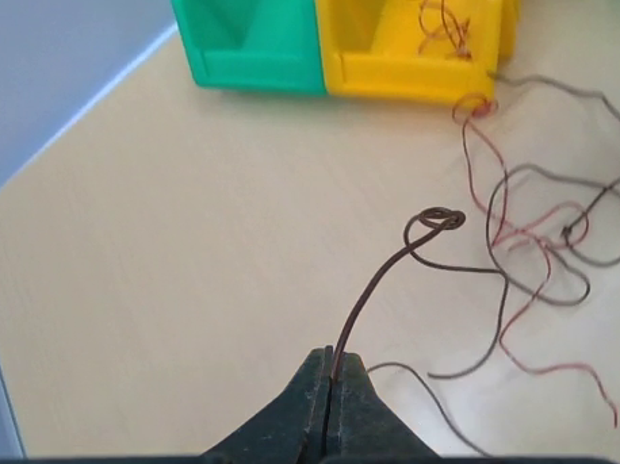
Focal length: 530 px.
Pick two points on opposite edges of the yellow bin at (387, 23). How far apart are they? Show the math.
Actual size ≈ 13.0 cm
Edges: (320, 37), (515, 37)
Size in the image = 515 − 320 = 195 px
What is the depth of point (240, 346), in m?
0.393
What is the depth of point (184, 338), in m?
0.412
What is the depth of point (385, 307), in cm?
36.1
